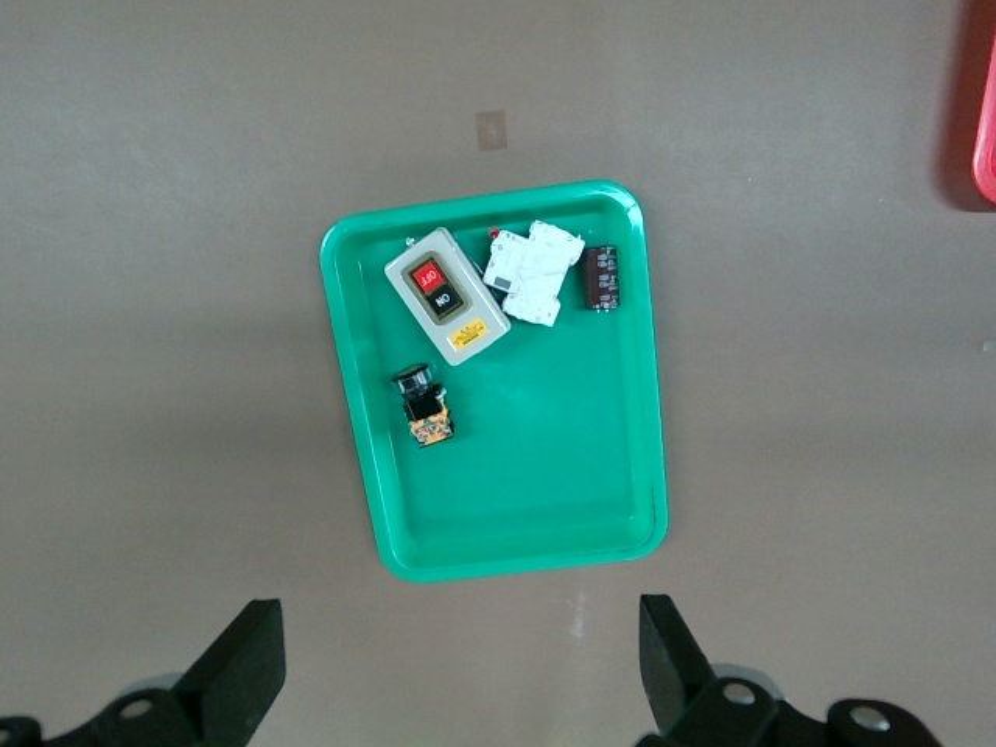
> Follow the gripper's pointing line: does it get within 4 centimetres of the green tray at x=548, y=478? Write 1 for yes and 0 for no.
0
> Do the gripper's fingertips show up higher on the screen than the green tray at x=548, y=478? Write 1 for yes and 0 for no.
0
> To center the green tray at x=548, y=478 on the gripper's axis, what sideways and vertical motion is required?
5.2 centimetres to the right; 6.2 centimetres down
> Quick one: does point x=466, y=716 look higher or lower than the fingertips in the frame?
lower
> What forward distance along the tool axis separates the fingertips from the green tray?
~38.8 centimetres
